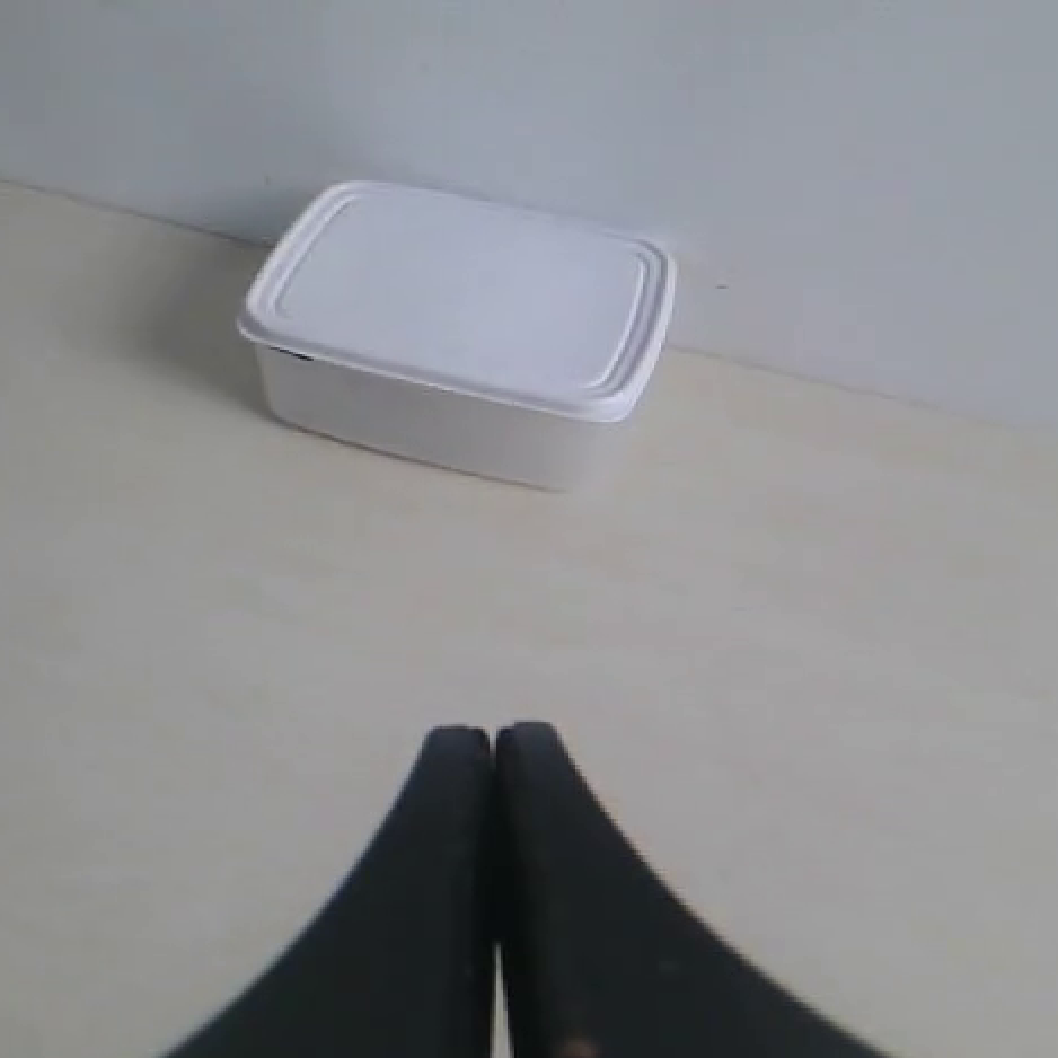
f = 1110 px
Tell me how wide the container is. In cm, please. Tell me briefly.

Something like 18.7 cm.

